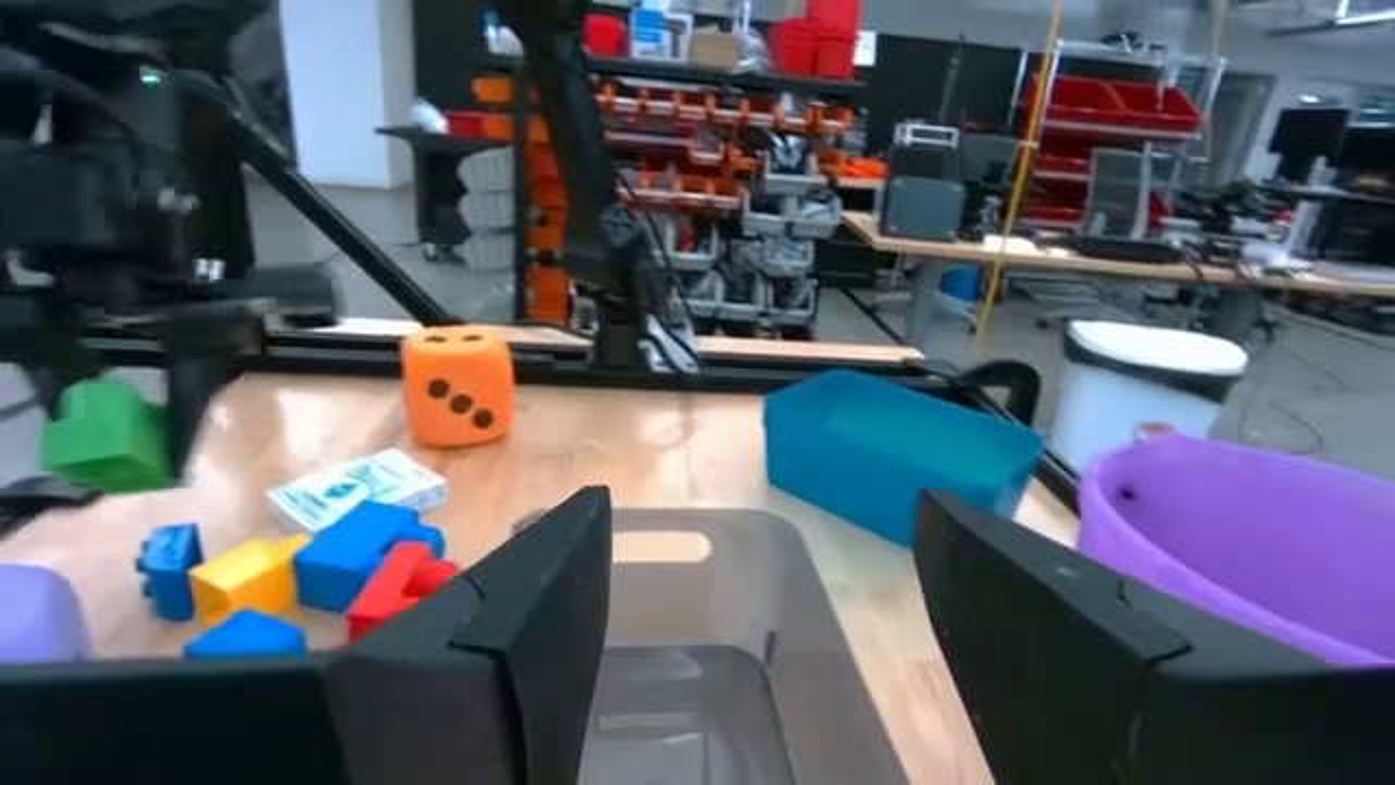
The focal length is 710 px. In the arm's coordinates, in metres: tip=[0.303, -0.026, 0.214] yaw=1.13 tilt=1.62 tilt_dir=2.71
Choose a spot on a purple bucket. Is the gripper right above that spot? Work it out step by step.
Purple bucket: pixel (1243, 535)
Going straight down, the gripper lands: below the picture
Error right in the picture ≈ 0.267 m
Error up in the picture ≈ 0.214 m
Picture right, in the arm's axes = (cos(yaw), sin(yaw)) = (cos(1.13), sin(1.13)) = (0.427, 0.904)
Picture up, in the arm's axes = (-sin(yaw), cos(yaw)) = (-0.904, 0.427)
Move = error right × picture right + error up × picture up = 0.267 × (0.427, 0.904) + 0.214 × (-0.904, 0.427) = (-0.079, 0.333) m
New position = tip + move = (0.303, -0.026) + (-0.079, 0.333) = (0.224, 0.307) m
Distance to move = √((-0.079)² + 0.333²) = 0.342 m
Lined up (within 0.02 m)? 0.342 ≥ 0.02, so no
